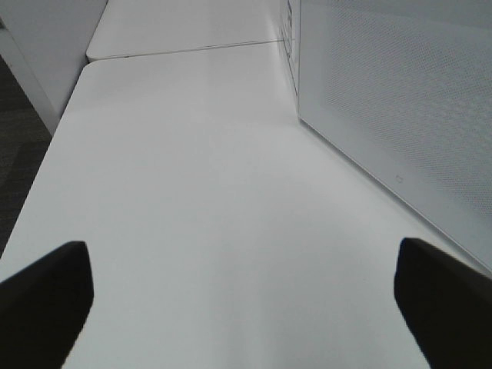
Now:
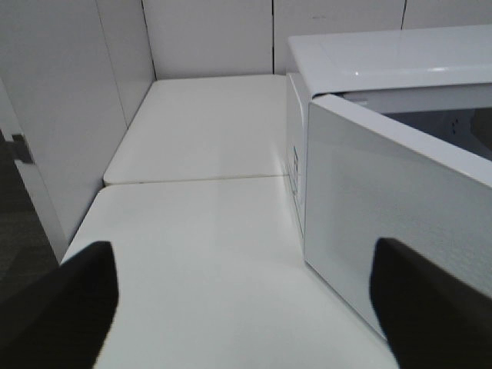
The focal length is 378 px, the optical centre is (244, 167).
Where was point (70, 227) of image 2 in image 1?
[58, 101]
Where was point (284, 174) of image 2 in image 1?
[279, 40]
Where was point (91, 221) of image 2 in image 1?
[79, 95]
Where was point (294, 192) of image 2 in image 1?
[289, 54]
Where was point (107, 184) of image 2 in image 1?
[91, 59]
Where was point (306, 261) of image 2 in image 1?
[300, 119]
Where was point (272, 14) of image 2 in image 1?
out of view
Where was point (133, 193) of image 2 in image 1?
[119, 67]
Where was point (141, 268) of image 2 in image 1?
[136, 136]
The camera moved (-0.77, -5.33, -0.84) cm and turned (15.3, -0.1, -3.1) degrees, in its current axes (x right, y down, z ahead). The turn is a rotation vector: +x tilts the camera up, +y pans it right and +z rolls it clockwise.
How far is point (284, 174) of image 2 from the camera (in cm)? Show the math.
Same point in image 1: (279, 40)
Lens distortion: small
With the camera's turn undone = (279, 40) rotated by (-15.3, 0.1, 3.1) degrees = (282, 147)
Shift in y = 147 − 174 = -27 px
Pixels from centre = 147 − 167 = -20 px
Depth = (focal length × move down − pixels from centre × move ahead) ÷ shift = (378 × (-5.33) − (-20) × (-0.84)) ÷ (-27) = (-2014.74 − 16.8) ÷ (-27) = -2031.54 ÷ (-27) = 75.2 cm
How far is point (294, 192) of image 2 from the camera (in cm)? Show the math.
Same point in image 1: (289, 54)
Lens distortion: small
With the camera's turn undone = (289, 54) rotated by (-15.3, 0.1, 3.1) degrees = (291, 161)
Shift in y = 161 − 192 = -31 px
Pixels from centre = 161 − 167 = -6 px
Depth = (focal length × move down − pixels from centre × move ahead) ÷ shift = (378 × (-5.33) − (-6) × (-0.84)) ÷ (-31) = (-2014.74 − 5.04) ÷ (-31) = -2019.78 ÷ (-31) = 65.2 cm
